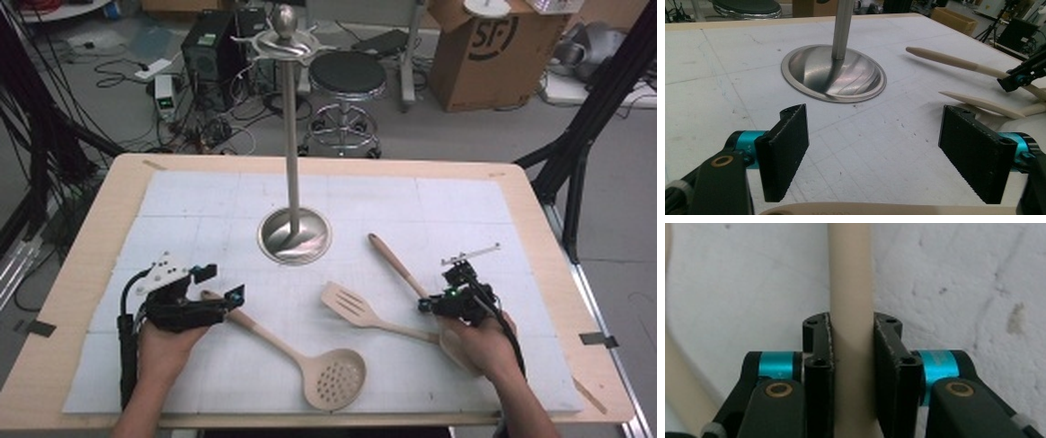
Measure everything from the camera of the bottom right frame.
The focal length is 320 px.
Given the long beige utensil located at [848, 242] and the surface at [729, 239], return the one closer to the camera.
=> long beige utensil located at [848, 242]
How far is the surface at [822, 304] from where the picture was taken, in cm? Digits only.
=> 11.9
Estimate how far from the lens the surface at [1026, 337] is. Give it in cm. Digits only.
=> 10.9
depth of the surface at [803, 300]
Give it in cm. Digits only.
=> 12.0
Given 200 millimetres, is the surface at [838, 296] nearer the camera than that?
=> yes
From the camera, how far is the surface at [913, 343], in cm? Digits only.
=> 11.5
